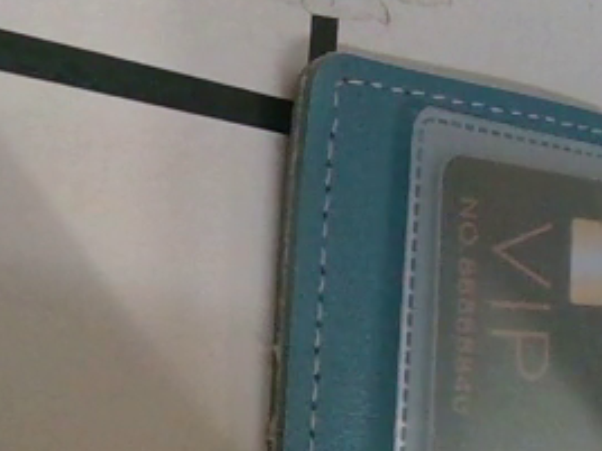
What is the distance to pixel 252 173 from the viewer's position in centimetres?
9.7

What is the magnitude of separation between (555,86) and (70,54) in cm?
7.3

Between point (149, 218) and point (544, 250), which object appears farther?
point (544, 250)

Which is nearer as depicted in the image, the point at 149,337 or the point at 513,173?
the point at 149,337

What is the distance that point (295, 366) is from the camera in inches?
3.70

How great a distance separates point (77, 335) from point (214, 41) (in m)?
0.034

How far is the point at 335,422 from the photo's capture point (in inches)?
3.73

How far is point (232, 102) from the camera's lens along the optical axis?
0.316 ft

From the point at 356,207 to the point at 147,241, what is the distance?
0.076ft

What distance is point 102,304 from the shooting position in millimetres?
86

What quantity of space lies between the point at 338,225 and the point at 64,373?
0.107 feet

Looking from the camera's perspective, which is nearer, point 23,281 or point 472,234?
point 23,281

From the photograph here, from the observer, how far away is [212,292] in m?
0.093

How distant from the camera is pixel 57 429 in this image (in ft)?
0.270

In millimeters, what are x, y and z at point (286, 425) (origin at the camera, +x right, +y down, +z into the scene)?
(-2, 21, 94)

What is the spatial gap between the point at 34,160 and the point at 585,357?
7.2 cm

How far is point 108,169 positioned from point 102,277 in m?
0.011

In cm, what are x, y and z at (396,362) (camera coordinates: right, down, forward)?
(1.0, 1.5, 9.8)

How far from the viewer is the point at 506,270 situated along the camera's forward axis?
0.107 meters

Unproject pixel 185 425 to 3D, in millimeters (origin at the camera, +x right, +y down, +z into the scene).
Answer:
(-12, 21, 91)

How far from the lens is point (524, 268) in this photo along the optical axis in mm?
109
